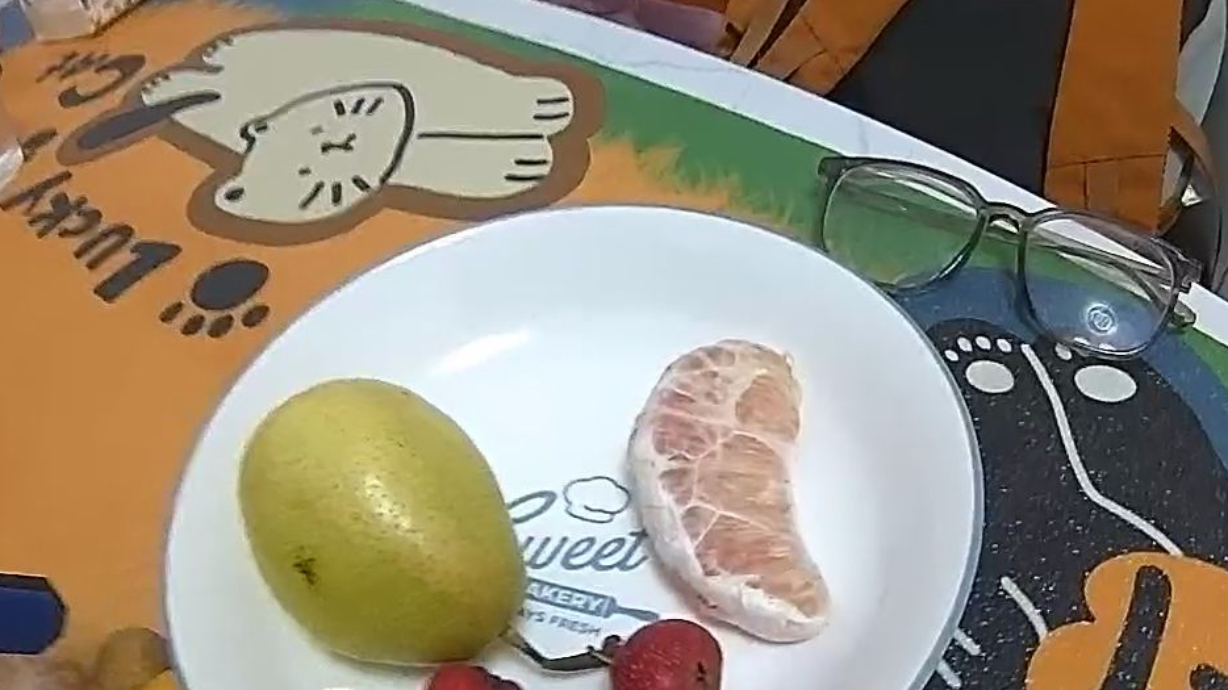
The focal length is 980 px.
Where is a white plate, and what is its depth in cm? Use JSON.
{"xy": [534, 327], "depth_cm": 29.8}
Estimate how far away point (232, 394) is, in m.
0.27
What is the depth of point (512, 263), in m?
0.30
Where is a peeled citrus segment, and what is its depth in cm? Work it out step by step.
Pixel: (717, 429)
Edges: (639, 507), (790, 486)
Span in the image = √((790 − 639)² + (507 − 486)²) = 152 px
Physical span ≈ 4.0 cm
Distance from the camera = focal length × physical span ÷ span in the image = 980 × 4.0 ÷ 152 = 25.8 cm
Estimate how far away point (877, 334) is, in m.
0.26
